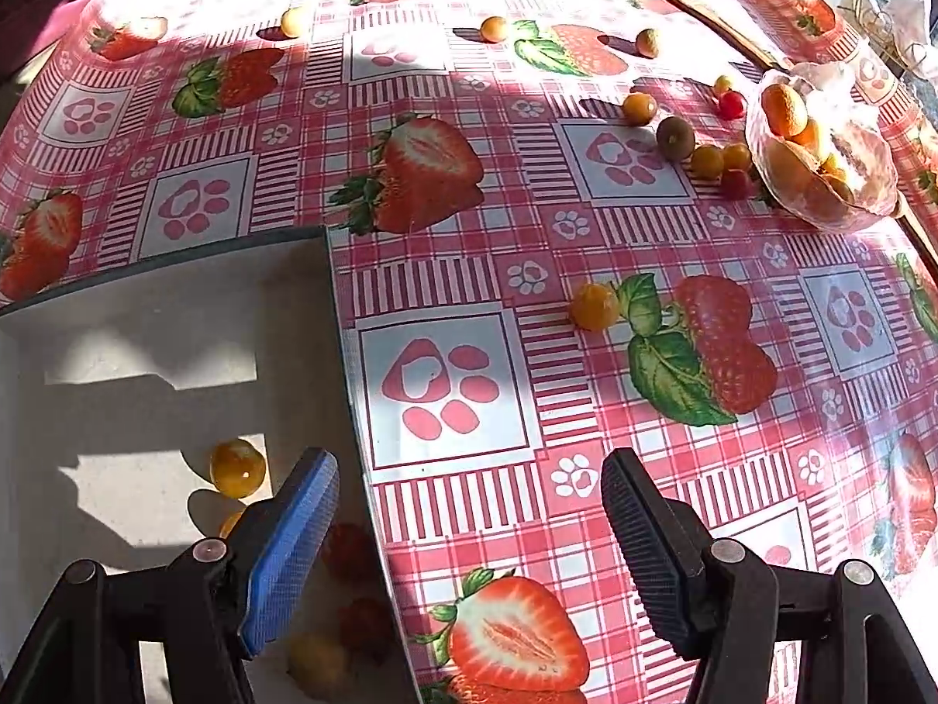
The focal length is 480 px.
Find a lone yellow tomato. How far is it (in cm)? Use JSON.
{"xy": [594, 305], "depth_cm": 20.3}
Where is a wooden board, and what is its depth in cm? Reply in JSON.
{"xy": [721, 15], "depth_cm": 36.6}
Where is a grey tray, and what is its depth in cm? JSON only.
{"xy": [341, 344], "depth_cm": 16.8}
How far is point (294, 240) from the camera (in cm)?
19.3
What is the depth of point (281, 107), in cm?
27.0
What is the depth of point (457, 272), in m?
0.224
